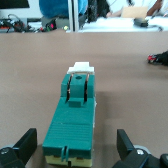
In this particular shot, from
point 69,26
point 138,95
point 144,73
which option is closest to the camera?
point 138,95

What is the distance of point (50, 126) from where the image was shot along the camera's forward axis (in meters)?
0.131

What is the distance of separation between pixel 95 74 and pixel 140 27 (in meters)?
0.704

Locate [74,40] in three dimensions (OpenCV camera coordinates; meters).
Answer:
(-0.035, -0.167, 0.523)

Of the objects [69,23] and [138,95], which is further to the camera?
[69,23]

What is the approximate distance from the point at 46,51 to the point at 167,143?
0.376m

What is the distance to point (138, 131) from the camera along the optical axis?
159 mm

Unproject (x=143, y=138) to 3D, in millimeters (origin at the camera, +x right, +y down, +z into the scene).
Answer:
(67, 62, 151)

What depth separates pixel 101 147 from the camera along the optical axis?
0.143 meters

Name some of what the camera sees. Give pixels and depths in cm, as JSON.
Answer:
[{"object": "load switch", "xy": [75, 123], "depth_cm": 13.4}]

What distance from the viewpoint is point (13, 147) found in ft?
0.380

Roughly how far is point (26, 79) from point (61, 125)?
17.8cm

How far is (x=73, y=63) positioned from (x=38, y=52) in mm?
148

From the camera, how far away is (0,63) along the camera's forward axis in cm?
35.1

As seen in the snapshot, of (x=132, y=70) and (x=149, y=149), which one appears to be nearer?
(x=149, y=149)

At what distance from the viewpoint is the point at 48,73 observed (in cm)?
29.4

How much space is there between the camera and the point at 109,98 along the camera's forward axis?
21.6 cm

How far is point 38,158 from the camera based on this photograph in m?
0.135
